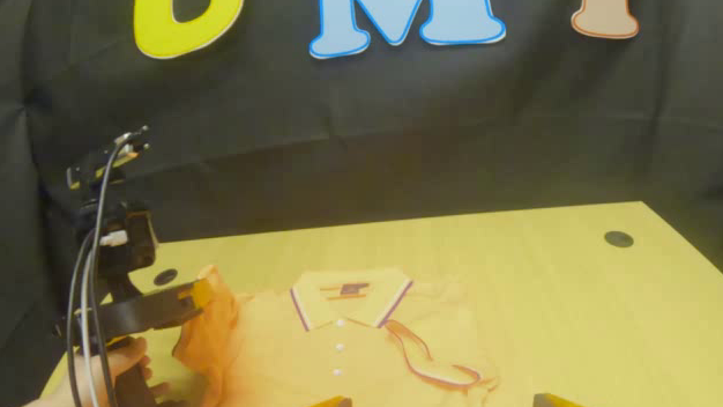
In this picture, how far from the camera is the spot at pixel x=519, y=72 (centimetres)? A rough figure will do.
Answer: 57 cm.
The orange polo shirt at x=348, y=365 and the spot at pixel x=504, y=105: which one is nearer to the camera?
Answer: The orange polo shirt at x=348, y=365.
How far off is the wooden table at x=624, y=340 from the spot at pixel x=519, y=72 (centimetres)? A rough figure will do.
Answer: 51 cm.
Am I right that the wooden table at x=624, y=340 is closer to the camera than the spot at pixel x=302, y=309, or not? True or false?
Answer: True.
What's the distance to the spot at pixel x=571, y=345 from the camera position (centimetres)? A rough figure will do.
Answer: 34 cm.
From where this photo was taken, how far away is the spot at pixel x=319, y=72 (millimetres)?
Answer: 623 mm.
